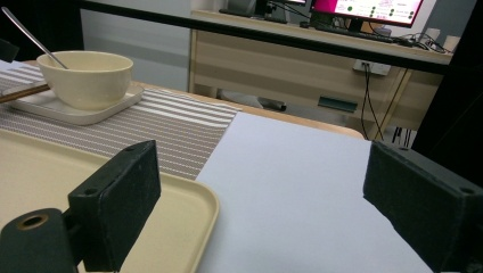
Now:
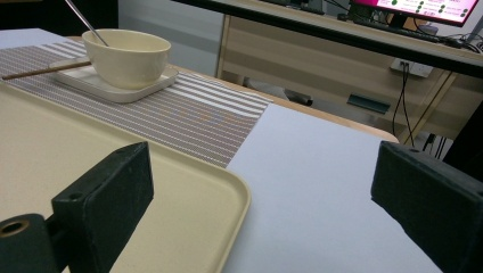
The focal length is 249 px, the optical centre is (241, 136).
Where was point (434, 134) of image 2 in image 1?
[400, 127]
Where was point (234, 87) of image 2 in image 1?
[203, 99]
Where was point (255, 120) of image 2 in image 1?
[224, 129]
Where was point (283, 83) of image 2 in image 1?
[255, 91]
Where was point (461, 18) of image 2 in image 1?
[409, 20]
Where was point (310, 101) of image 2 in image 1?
[284, 107]
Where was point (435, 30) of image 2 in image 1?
[389, 31]
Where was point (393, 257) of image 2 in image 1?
[360, 247]
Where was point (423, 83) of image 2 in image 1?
[384, 81]
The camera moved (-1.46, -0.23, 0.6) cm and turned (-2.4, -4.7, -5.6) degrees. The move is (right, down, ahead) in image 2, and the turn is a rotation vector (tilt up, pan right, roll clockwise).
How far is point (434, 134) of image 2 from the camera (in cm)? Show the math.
Same point in image 1: (400, 127)
Lens distortion: small
Without the rotation = (400, 127) rotated by (2.4, 4.7, 5.6) degrees = (431, 133)
Disparity in x = 431 − 434 = -3 px, too small to triangulate
Estimated depth ≈ 136.6 cm
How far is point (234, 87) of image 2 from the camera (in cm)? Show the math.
Same point in image 1: (203, 99)
Lens distortion: small
Without the rotation = (203, 99) rotated by (2.4, 4.7, 5.6) degrees = (228, 86)
Disparity in x = 228 − 234 = -6 px, too small to triangulate
Estimated depth ≈ 53.7 cm
